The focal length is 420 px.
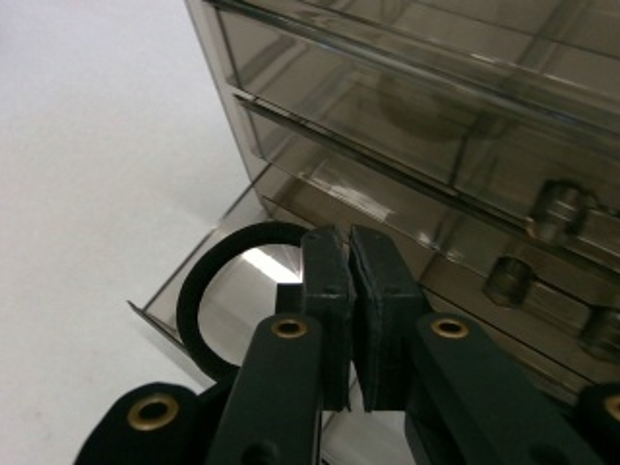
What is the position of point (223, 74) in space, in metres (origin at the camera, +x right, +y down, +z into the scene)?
(-0.027, -0.049, 0.131)

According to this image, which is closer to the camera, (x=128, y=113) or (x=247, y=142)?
(x=247, y=142)

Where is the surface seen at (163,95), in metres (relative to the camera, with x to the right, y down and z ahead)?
(-0.086, -0.081, 0.246)

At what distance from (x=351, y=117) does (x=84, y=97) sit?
0.213 m

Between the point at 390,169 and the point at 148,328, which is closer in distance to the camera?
the point at 390,169

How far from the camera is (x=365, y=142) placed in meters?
0.115

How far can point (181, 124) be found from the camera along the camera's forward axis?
232mm

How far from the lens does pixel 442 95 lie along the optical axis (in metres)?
0.087

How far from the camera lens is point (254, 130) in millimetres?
146

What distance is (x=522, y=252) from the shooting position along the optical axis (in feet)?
0.354

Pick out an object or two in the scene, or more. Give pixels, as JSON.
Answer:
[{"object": "smoky clear drawer box", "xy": [477, 124]}]

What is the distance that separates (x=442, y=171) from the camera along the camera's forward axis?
10.4cm

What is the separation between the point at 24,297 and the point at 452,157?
19.2cm

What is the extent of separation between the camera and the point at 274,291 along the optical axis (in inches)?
6.87

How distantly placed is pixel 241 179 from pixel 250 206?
18 millimetres

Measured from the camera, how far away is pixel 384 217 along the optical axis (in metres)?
0.138

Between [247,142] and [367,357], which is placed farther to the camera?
[247,142]

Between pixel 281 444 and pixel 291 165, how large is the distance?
11.4 cm
